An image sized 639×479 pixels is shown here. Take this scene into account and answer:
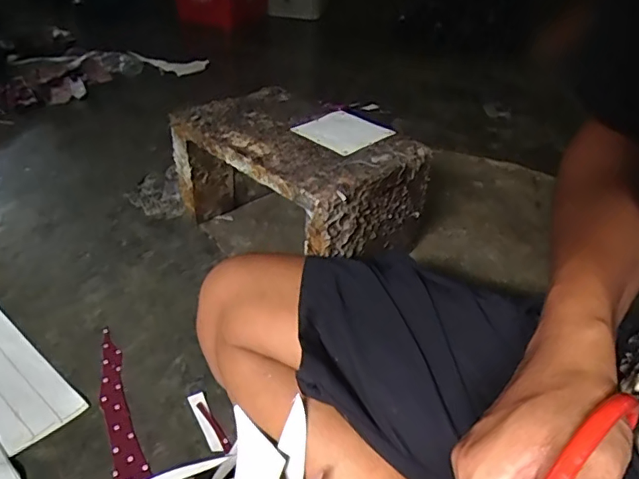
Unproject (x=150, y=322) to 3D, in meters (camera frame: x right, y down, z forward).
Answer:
(-0.207, 0.102, 0.638)

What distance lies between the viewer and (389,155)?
0.651 m

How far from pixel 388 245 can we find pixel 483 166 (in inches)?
16.10

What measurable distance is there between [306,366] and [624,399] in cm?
22.3

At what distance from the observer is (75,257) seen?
74.3 cm

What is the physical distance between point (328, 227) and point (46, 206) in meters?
0.524

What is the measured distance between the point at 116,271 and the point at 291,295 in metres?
0.357

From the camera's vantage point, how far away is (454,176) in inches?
38.10

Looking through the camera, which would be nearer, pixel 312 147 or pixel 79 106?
pixel 312 147

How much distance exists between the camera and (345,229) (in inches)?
23.40

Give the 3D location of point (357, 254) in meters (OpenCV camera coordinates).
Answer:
(0.047, 0.018, 0.643)

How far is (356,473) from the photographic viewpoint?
1.270ft

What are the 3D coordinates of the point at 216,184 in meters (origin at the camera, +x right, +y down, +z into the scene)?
(-0.159, -0.084, 0.798)

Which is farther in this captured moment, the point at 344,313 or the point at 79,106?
the point at 79,106

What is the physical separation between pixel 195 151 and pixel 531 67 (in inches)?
39.95

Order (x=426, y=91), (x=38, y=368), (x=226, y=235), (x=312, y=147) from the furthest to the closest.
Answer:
(x=426, y=91), (x=226, y=235), (x=312, y=147), (x=38, y=368)

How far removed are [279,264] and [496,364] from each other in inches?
8.35

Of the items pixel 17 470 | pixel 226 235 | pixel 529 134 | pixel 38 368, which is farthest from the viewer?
pixel 529 134

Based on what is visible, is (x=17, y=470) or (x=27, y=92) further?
(x=27, y=92)

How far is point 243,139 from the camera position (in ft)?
2.208

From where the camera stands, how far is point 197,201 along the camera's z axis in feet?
2.587

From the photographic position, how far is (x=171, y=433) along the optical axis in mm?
516

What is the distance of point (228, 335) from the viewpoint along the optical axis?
47.0cm
